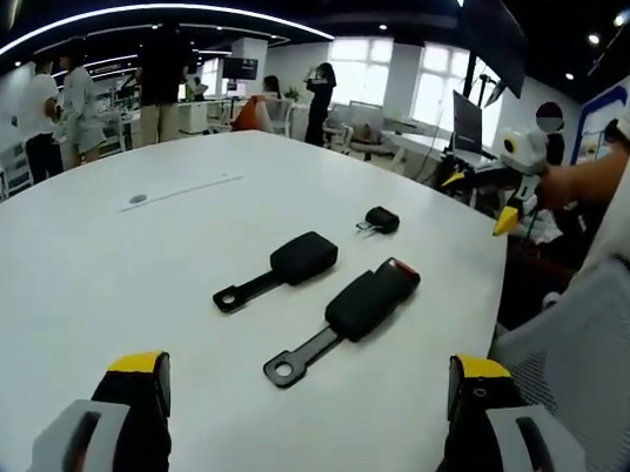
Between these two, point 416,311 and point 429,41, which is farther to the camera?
point 429,41

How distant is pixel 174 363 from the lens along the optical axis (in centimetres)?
16.7

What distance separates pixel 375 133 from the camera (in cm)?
313.7

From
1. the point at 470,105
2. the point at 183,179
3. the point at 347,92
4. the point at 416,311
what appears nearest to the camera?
the point at 416,311

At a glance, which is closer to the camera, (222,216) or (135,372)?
(135,372)

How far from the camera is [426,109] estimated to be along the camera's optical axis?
3.768 m

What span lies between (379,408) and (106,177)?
728 mm

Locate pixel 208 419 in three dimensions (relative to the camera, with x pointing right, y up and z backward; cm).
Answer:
(-7.7, -13.6, -13.4)

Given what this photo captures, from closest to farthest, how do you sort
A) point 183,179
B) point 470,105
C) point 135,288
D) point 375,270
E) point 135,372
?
point 135,372 → point 135,288 → point 375,270 → point 183,179 → point 470,105

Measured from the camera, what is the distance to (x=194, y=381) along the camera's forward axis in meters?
0.159

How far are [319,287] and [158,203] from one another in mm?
333

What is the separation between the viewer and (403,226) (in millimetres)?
450

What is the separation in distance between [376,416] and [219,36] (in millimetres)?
6974

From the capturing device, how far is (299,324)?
0.232 m

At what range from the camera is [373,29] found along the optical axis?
3634 mm

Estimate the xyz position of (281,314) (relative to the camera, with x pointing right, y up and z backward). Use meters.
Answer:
(-0.033, -0.078, -0.240)

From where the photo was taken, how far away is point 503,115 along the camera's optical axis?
115.00 inches

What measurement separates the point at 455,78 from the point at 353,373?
491.2 cm

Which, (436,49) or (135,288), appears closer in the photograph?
(135,288)

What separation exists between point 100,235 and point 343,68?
18.019 ft

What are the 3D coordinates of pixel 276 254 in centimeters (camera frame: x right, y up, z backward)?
(-4.4, -2.1, -28.4)

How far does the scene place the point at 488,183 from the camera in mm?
331

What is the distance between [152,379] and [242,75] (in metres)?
3.717
